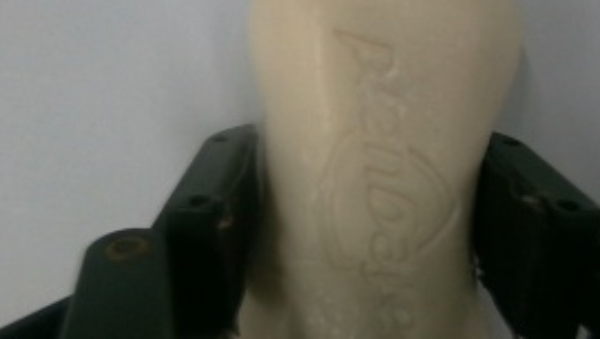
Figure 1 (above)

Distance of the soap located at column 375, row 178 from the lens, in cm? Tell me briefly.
The soap located at column 375, row 178 sits about 7.2 centimetres away.

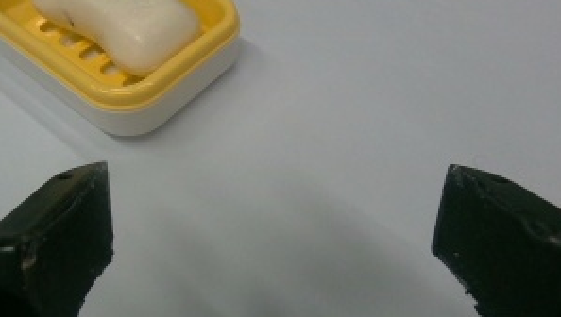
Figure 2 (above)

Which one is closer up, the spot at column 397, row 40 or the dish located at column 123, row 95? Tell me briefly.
The dish located at column 123, row 95 is the nearer one.

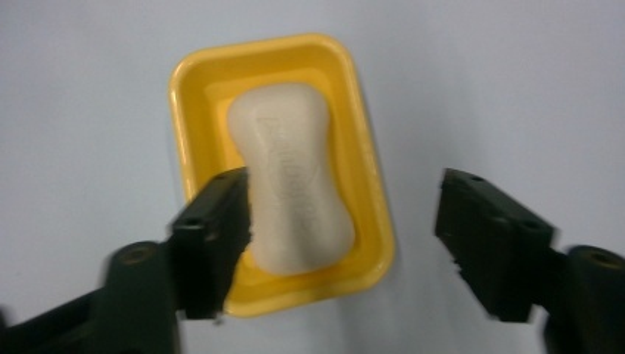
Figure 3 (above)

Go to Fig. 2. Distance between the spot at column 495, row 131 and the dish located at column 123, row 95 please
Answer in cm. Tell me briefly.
It comes to 19.9 centimetres.

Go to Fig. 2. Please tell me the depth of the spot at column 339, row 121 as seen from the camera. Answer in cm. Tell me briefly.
Its depth is about 23.0 centimetres.

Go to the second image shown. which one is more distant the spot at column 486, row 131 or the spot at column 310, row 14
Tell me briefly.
The spot at column 310, row 14 is more distant.

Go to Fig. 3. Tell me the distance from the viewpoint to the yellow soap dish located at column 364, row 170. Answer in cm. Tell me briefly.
15.9 centimetres, roughly.

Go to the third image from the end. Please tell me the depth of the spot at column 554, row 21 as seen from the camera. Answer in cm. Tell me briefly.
It's roughly 11.1 centimetres from the lens.

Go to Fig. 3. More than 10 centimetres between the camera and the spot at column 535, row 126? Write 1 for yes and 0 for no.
1

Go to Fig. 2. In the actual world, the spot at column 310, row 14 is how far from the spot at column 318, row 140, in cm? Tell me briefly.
Estimated: 10.6 centimetres.

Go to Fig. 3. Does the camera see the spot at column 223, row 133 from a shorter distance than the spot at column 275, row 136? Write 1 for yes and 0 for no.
0

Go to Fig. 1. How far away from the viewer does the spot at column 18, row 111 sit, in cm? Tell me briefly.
The spot at column 18, row 111 sits about 11.4 centimetres away.

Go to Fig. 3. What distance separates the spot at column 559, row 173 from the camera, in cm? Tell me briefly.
Depth: 20.8 centimetres.

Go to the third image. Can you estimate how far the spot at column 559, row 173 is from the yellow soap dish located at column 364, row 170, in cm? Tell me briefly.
Roughly 14.5 centimetres in a straight line.

